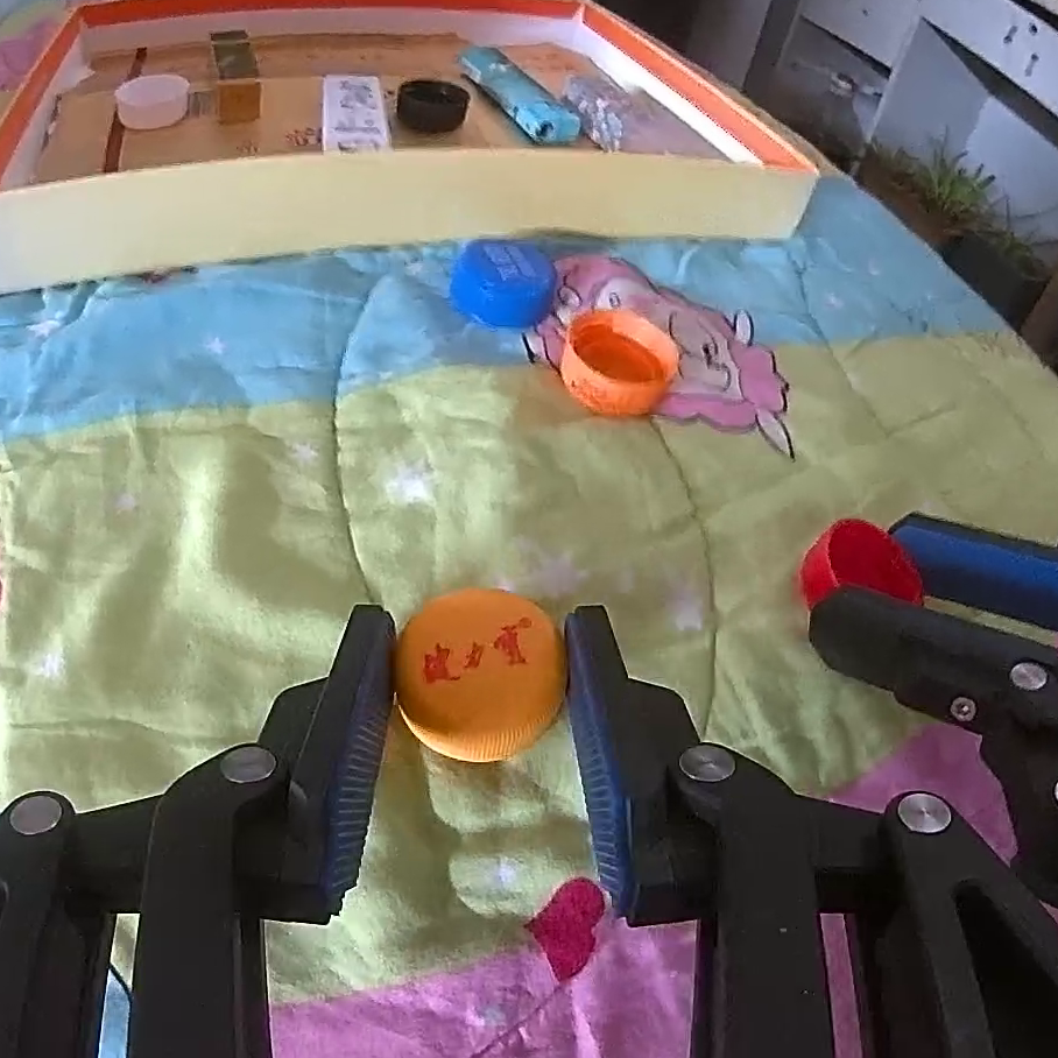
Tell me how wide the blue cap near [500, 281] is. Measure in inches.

1.2

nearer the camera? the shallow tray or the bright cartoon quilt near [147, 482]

bright cartoon quilt

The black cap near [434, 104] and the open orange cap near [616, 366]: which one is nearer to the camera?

open orange cap

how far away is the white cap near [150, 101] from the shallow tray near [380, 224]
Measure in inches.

4.9

